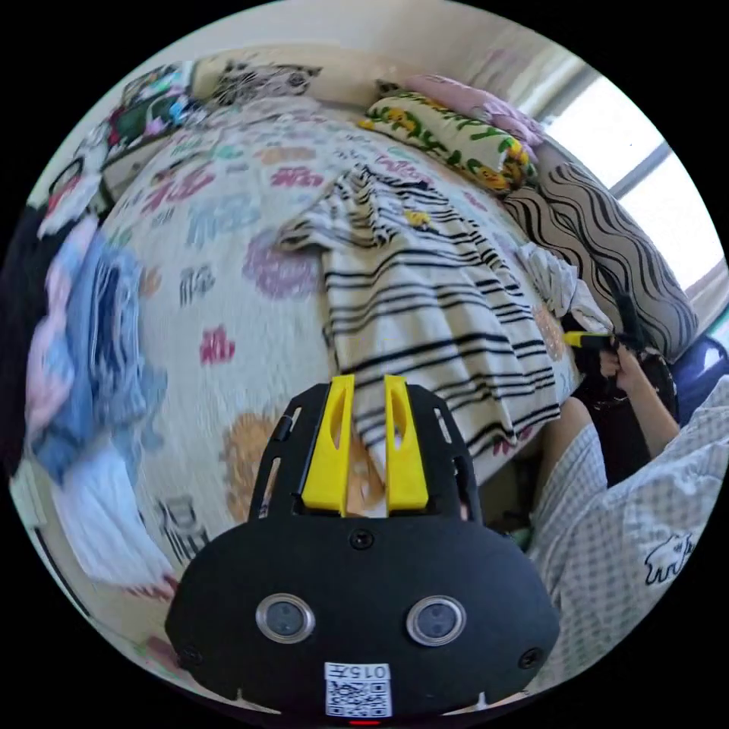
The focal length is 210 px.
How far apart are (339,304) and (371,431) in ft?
0.679

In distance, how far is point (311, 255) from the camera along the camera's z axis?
35.1cm

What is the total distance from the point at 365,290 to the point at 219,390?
0.928ft

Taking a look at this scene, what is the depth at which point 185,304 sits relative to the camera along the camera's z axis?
258 mm

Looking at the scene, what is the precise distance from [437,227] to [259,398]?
0.606 metres

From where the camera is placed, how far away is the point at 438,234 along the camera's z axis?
488 millimetres

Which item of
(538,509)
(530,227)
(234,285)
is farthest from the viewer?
(530,227)

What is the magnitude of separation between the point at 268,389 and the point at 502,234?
1.024 metres

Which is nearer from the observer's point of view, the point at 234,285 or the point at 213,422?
the point at 213,422

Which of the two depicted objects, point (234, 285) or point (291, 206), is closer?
point (234, 285)

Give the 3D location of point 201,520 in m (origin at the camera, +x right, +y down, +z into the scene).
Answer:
(-0.218, 0.194, 0.187)

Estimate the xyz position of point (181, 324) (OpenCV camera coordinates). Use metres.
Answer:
(-0.288, -0.075, 0.250)

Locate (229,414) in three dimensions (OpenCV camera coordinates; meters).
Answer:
(-0.183, 0.056, 0.248)

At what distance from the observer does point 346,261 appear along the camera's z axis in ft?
1.207

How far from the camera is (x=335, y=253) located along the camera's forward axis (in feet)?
1.206

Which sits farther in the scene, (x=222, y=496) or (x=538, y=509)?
(x=538, y=509)

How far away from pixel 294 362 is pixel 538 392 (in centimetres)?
53.2

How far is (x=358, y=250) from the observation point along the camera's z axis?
15.14 inches

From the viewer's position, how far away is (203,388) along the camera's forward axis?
0.243 meters

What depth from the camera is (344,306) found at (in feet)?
1.114

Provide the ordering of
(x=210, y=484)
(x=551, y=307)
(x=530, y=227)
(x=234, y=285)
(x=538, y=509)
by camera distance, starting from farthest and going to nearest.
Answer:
(x=530, y=227) > (x=551, y=307) > (x=538, y=509) > (x=234, y=285) > (x=210, y=484)

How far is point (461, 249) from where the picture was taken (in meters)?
0.497

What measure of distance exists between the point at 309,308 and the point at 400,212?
0.404m
